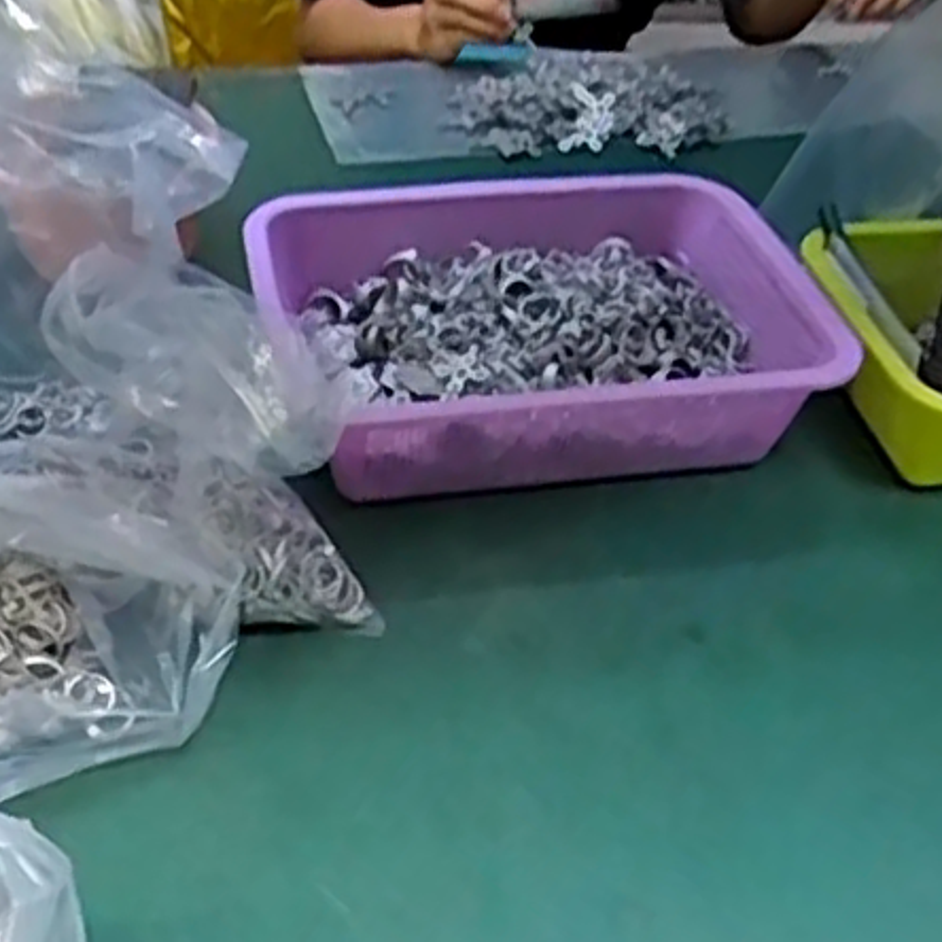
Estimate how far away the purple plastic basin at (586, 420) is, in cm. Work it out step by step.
Edge pixels: (265, 308), (796, 256)
Physical span ≈ 30.4 cm
Apparent span = √((796 − 265)² + (308 − 256)²) = 534 px
Focal length ≈ 1220 px
Distance from the camera = focal length × physical span / apparent span = 1220 × 30.4 / 534 = 69.5 cm
